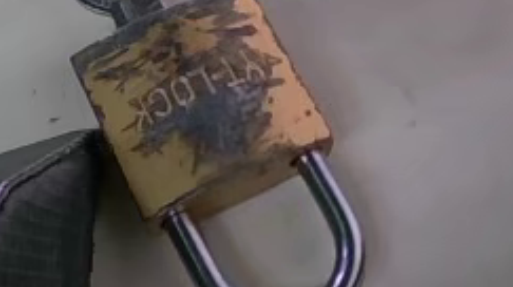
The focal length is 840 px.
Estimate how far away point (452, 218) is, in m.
0.10
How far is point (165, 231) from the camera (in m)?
0.10
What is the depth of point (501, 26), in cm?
10.9
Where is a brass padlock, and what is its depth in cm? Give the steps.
Location: (207, 110)
Edge pixels: (123, 171), (301, 83)
Span in the image = √((301 - 123)² + (171 - 83)²) = 199 px
Actual span ≈ 2.2 cm
Distance = focal length × actual span / span in the image = 840 × 2.2 / 199 = 9.3 cm
